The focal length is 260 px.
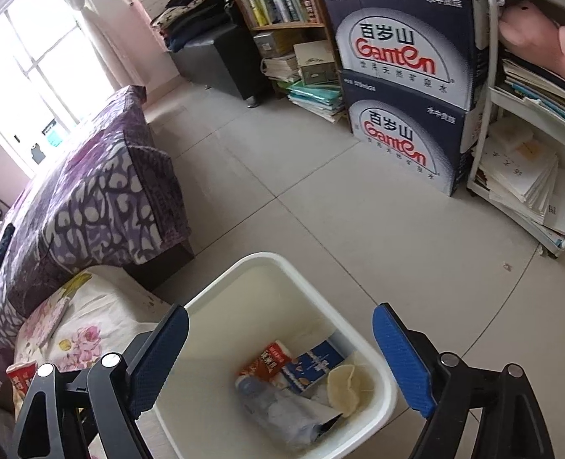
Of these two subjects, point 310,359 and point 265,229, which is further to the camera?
point 265,229

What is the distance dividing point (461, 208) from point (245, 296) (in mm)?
546

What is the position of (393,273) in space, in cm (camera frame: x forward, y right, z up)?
(50.0, 23.1, -8.9)

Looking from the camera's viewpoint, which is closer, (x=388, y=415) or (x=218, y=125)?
(x=388, y=415)

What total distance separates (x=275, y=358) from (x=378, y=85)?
24.75 inches

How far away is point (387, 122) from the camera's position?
580mm

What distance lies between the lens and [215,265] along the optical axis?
65.6 cm

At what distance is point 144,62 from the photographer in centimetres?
171.1

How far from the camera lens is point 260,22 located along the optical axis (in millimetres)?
761

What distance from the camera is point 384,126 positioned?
60.4cm

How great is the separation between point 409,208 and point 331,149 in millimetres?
321

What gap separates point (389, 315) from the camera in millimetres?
94

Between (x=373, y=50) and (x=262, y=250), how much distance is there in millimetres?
555

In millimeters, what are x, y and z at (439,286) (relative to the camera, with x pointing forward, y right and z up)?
(448, 318, -113)

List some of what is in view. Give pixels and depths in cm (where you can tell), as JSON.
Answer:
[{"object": "bin", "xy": [265, 259], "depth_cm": 28.7}, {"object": "white rack", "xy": [534, 175]}, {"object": "pale mask", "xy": [349, 389], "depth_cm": 32.7}, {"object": "bottle", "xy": [282, 415], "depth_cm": 31.9}, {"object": "red cup", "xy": [22, 379]}, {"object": "red packet", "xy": [267, 362], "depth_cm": 41.8}]

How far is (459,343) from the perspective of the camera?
0.371 m

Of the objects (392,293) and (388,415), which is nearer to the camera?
(388,415)

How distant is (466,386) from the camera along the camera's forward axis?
2.00 inches
